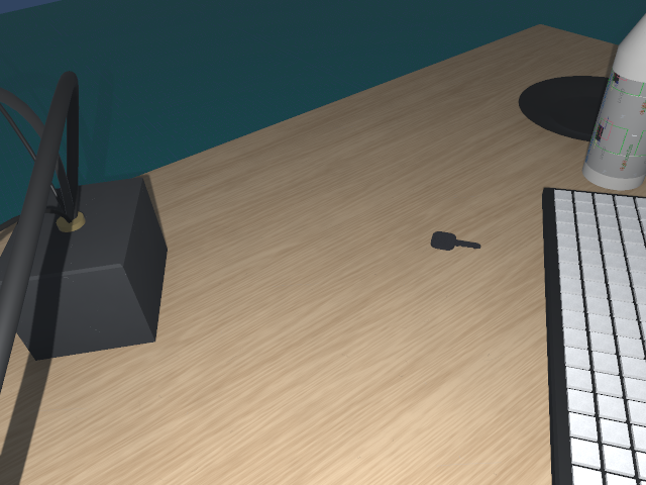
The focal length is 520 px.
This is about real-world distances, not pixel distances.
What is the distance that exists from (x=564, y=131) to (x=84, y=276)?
558mm

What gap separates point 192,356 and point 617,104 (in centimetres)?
46.7

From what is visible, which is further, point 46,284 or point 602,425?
point 46,284

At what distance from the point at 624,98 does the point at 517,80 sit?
0.981 feet

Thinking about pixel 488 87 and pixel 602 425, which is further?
pixel 488 87

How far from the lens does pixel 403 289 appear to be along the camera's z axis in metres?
0.472

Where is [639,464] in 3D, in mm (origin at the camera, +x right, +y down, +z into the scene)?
(195, 137, 321)

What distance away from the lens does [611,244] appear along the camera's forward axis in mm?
474

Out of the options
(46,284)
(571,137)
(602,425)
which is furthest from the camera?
(571,137)

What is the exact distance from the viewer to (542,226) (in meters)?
0.525

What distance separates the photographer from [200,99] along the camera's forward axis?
2436mm

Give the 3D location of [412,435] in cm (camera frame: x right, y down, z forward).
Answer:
(6.2, 13.5, 36.4)

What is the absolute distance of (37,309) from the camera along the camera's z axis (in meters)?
0.401

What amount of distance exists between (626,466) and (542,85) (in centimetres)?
56.0

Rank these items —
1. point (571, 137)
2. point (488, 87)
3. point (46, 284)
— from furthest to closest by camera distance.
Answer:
point (488, 87)
point (571, 137)
point (46, 284)

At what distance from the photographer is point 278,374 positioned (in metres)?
0.411

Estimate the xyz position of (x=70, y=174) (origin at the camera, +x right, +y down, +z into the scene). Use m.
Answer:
(-0.202, -0.054, 0.416)

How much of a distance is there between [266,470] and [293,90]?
2263mm

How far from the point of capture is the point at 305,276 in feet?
1.620

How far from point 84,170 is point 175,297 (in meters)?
1.753

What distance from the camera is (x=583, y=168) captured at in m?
0.587

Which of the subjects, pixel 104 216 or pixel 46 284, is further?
pixel 104 216

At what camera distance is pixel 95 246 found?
1.327 feet
